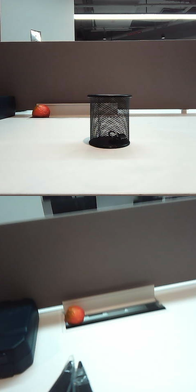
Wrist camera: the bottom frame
Operator: Compute the depth of the orange-red ball at (74, 314) in camera coordinates. (Unit: centimeters) Reply in plain English.
Robot: Relative to the camera, the orange-red ball at (74, 314) sits at a depth of 64.2 cm.
Operator: The point at (70, 271) — depth in centimeters? Reply in plain English.
Robot: The range from the camera to the point at (70, 271) is 67.2 cm.
Operator: distance the orange-red ball at (74, 314) and the point at (9, 315)
(Unit: centimeters) Reply in plain English.
Robot: As the crow flies, the orange-red ball at (74, 314) to the point at (9, 315) is 20.7 cm.
Operator: How far is the point at (187, 238) to the point at (70, 271) in centimeters? Reply in plain English.
Robot: The distance from the point at (187, 238) to the point at (70, 271) is 45.8 cm.
